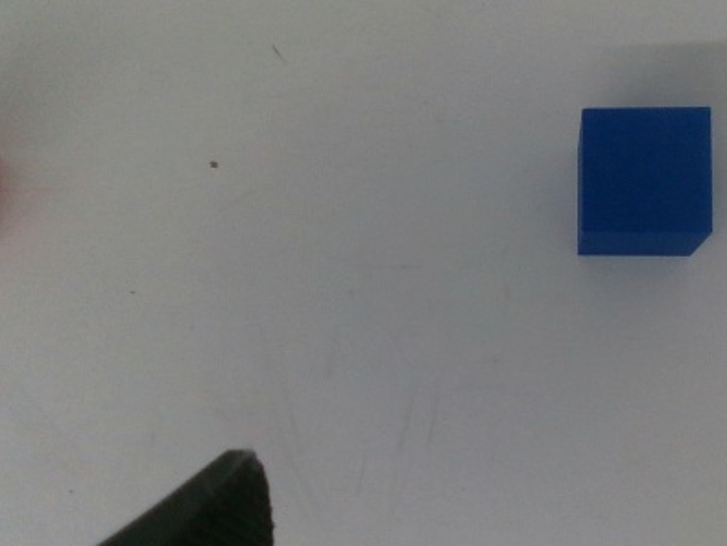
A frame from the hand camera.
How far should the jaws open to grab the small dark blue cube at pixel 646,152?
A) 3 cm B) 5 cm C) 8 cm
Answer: B
